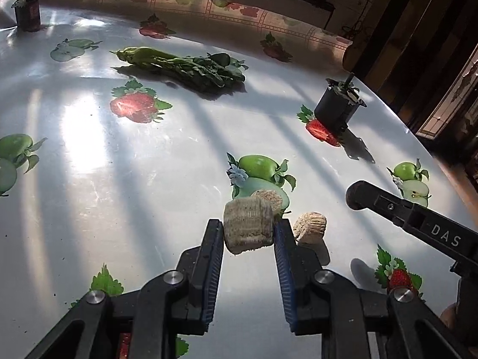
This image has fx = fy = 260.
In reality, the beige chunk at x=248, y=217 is 21 mm wide.
